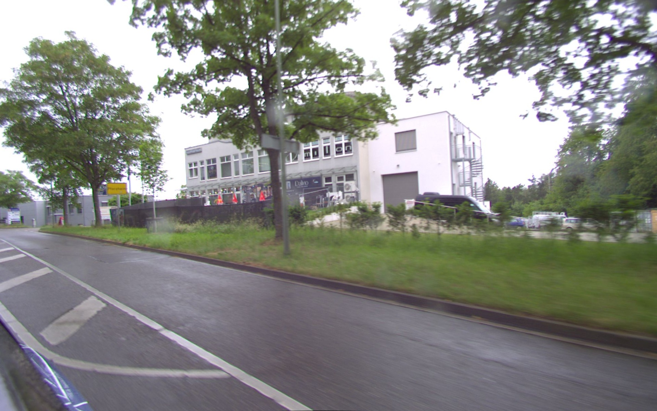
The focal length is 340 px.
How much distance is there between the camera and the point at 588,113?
9.60 meters

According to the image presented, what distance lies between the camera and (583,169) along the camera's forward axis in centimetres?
5858

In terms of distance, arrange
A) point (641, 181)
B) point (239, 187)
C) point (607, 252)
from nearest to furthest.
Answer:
point (607, 252)
point (239, 187)
point (641, 181)

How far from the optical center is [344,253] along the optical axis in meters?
8.96

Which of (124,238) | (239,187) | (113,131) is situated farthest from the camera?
(239,187)

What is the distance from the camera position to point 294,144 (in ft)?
31.3

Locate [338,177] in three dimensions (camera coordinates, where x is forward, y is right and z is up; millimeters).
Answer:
(31187, 1423, 2377)

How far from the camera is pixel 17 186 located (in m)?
50.2

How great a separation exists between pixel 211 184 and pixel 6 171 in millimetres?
35723

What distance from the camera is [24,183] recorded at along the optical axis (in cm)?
5152

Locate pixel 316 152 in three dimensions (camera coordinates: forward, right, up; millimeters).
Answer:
(40001, -855, 5941)

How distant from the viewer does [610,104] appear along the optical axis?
934cm

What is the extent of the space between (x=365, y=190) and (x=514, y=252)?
77.3 ft

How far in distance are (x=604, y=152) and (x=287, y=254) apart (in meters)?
71.6

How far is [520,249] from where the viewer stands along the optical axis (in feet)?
23.7

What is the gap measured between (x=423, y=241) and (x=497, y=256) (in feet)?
7.92

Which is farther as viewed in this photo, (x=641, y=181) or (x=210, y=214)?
(x=641, y=181)

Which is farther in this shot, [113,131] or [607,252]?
[113,131]

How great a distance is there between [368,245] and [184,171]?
39.5 meters

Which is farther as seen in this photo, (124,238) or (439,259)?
(124,238)

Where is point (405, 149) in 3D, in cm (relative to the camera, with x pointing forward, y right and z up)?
(2973, 716, 466)

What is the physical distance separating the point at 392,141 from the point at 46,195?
105 ft

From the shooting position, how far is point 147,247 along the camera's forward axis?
43.7 ft
